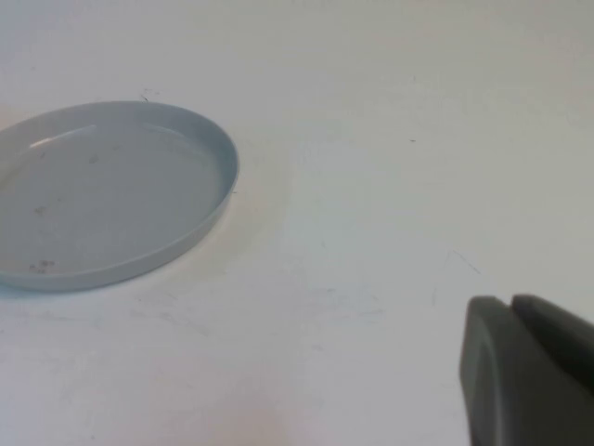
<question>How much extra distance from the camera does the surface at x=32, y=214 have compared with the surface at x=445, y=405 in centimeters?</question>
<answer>9.4</answer>
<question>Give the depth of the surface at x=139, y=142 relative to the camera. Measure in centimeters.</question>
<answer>41.5</answer>
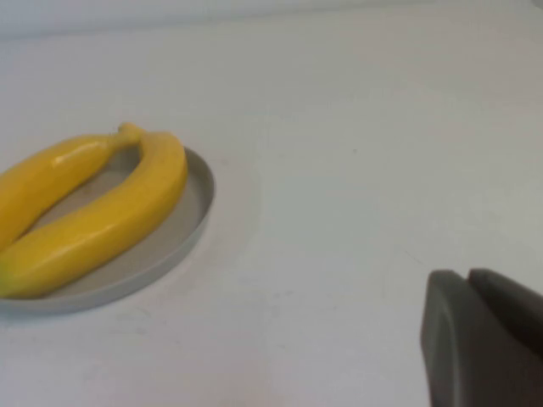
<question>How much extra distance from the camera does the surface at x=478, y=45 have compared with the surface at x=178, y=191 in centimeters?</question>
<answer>23.1</answer>
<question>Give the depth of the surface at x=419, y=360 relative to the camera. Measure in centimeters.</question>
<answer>27.1</answer>
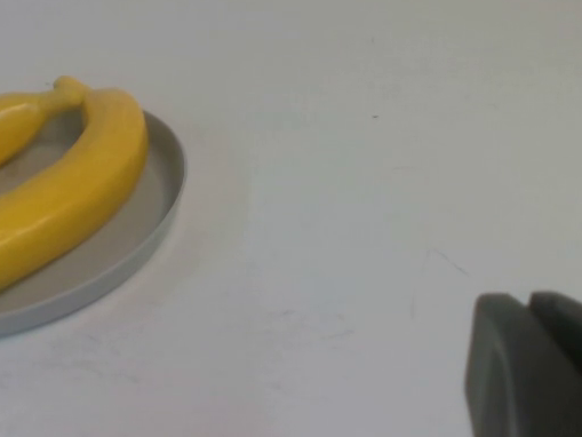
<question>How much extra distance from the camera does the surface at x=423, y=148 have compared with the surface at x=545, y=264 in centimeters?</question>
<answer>7.5</answer>
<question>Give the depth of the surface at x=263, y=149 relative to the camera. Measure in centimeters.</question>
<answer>41.0</answer>
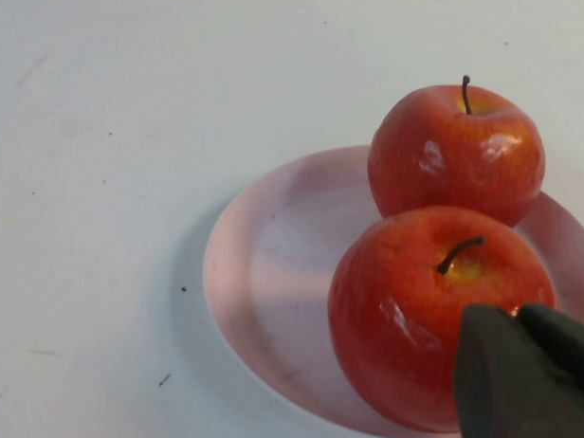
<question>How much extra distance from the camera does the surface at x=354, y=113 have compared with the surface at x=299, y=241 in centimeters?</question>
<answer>9.7</answer>
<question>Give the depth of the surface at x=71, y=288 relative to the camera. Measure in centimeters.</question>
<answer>27.6</answer>
